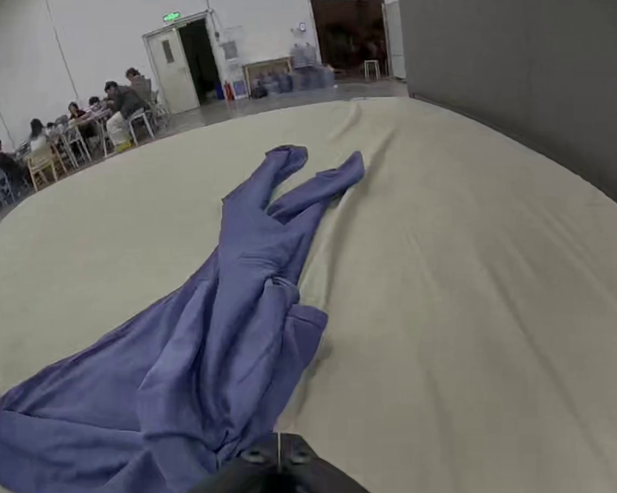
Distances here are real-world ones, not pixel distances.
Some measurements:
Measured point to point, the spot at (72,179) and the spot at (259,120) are 89.9 cm apart.
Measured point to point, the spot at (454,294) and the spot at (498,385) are 10.3 cm apart.
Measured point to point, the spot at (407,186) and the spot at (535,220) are 20.6 cm apart.
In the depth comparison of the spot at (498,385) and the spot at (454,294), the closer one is the spot at (498,385).
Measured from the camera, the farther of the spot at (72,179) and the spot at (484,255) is the spot at (72,179).
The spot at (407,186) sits 47.8 cm from the camera.
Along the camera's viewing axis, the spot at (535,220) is 37.5 cm out.
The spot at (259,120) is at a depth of 107.4 cm.
